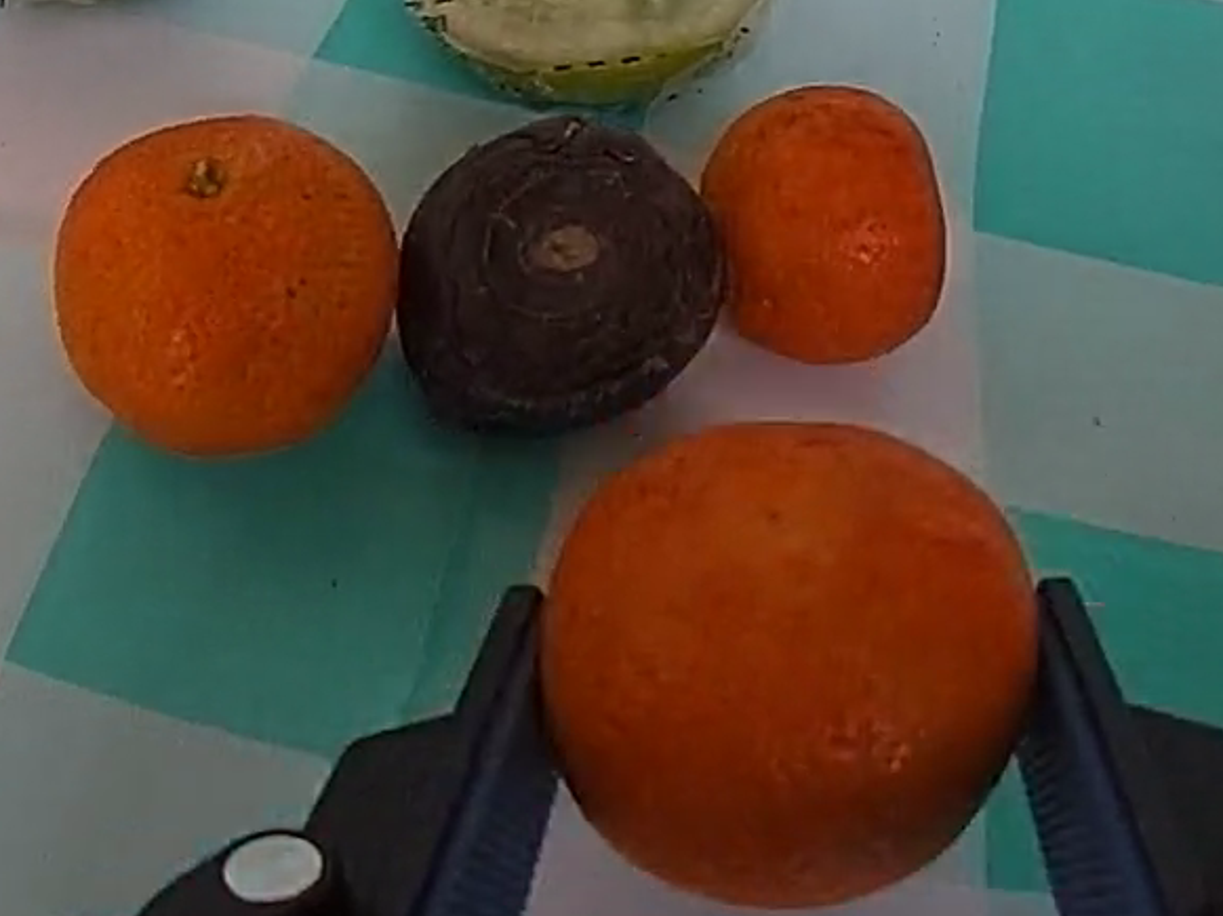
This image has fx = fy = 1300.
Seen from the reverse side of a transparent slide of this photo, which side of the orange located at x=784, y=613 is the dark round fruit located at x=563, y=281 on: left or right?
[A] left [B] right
B

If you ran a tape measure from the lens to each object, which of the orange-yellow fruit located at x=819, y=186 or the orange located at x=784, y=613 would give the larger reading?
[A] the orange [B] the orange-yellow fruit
B

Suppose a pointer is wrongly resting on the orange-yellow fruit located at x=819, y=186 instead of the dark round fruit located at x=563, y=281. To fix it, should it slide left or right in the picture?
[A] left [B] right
A

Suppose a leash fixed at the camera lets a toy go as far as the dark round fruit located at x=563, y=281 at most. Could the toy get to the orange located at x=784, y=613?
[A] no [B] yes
B

